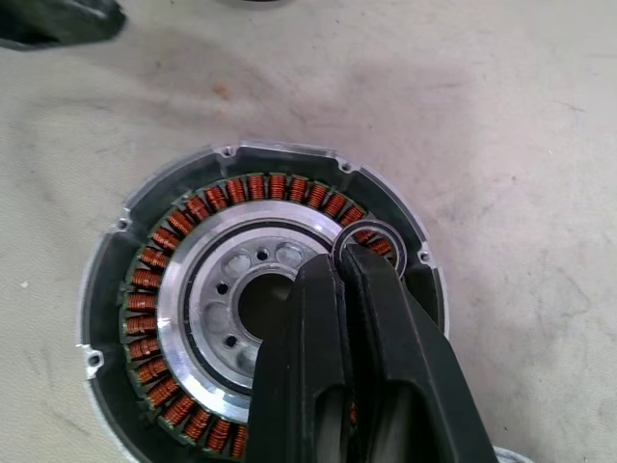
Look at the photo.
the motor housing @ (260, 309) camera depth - 0.111 m
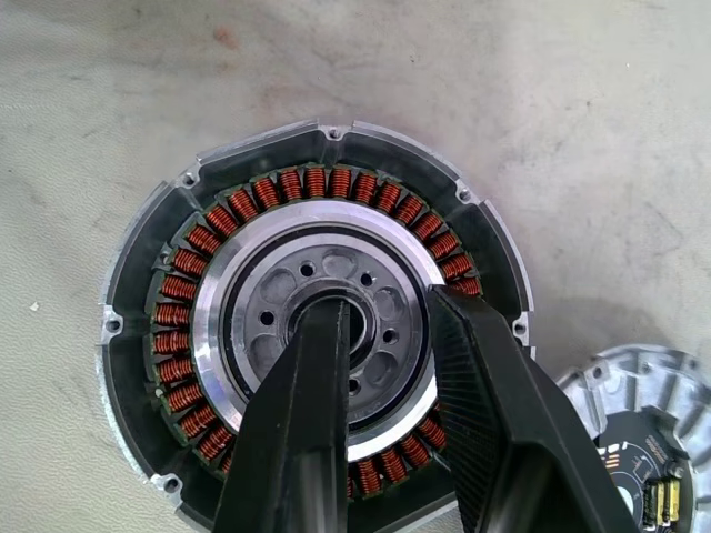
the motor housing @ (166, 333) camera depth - 0.097 m
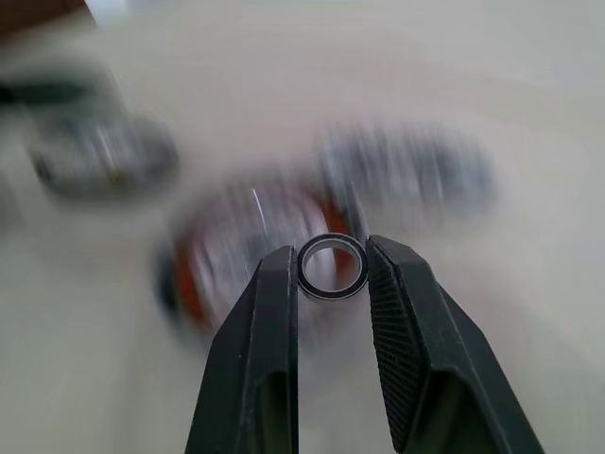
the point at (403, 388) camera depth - 0.067 m
